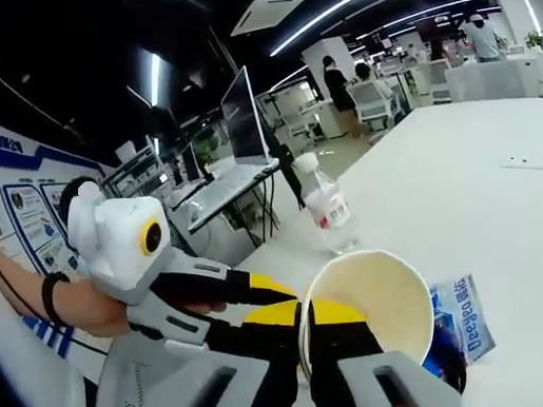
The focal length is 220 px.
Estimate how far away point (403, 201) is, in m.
0.40
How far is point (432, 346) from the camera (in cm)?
14.4
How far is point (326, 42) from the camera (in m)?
4.29
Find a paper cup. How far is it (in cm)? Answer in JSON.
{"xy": [375, 283], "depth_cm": 10.6}
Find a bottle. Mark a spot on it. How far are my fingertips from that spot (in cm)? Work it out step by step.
Where the fingertips would meet: at (315, 291), depth ≈ 12.8 cm
Bottle: at (324, 198), depth ≈ 31.3 cm
Ahead = object depth - fingertip depth = 31.3 - 12.8 = 18.5 cm
Right of the fingertips ≈ 2.7 cm
Down from the fingertips ≈ -5.8 cm
Total distance = √(ahead² + right² + down²) = √(18.5² + 2.7² + (-5.8)²) = 19.6 cm
